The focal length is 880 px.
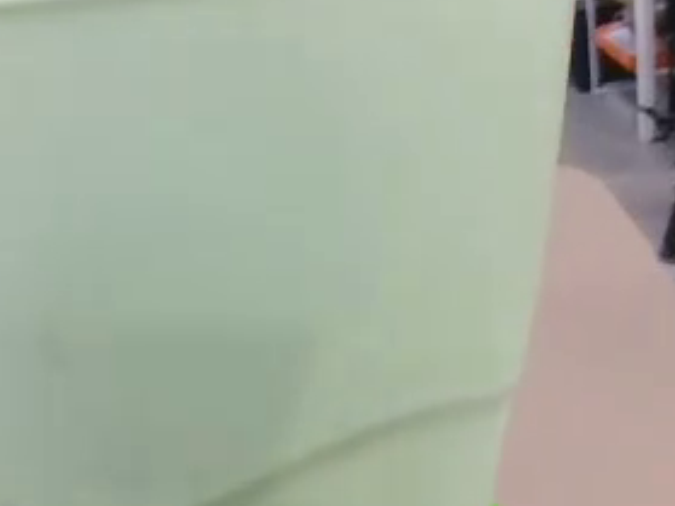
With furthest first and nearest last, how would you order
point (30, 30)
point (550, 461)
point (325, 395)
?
point (550, 461), point (325, 395), point (30, 30)

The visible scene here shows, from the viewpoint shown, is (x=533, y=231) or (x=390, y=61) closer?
(x=390, y=61)

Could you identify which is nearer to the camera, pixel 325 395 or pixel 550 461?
pixel 325 395

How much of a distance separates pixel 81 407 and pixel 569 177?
2.569ft

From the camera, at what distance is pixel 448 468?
0.279 feet

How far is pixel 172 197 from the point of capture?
5.8cm

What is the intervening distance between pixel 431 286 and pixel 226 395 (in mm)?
19

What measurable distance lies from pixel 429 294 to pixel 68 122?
0.032 m

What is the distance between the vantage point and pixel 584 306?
2.049 feet

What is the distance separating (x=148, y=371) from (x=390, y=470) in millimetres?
26

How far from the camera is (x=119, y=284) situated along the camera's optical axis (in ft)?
0.201

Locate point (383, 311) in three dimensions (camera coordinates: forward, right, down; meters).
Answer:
(0.069, 0.004, 0.005)

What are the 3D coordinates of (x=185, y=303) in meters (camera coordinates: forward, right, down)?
(0.063, -0.011, 0.004)

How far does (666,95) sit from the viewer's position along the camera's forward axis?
9.017ft

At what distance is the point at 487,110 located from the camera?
6.5 cm

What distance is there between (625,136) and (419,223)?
9.780 feet

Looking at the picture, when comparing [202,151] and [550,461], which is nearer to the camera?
[202,151]

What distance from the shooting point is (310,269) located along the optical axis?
2.51 inches

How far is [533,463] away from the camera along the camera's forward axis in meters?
0.495

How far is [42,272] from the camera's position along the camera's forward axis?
0.060 metres

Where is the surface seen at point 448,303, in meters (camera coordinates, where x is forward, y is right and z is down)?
(0.073, 0.009, 0.004)

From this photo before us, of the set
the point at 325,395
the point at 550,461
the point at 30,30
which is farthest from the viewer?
the point at 550,461

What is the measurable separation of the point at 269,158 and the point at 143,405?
2.4 cm
